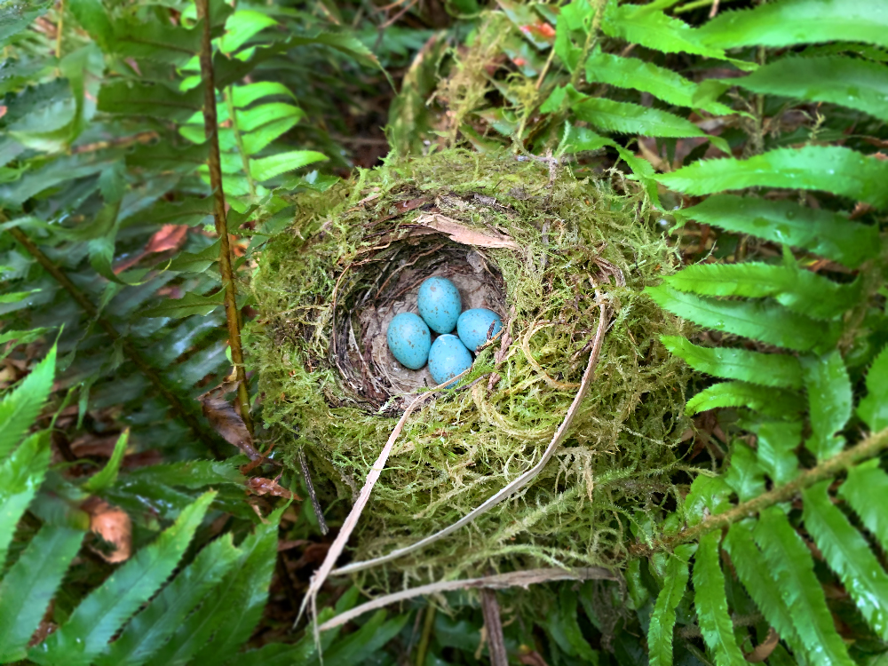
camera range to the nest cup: 27.2 cm
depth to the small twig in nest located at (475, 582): 27.5 cm
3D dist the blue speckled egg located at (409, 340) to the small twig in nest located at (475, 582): 12.8 cm
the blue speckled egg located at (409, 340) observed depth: 35.6 cm
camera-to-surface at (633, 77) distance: 27.7 cm
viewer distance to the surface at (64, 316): 29.7 cm
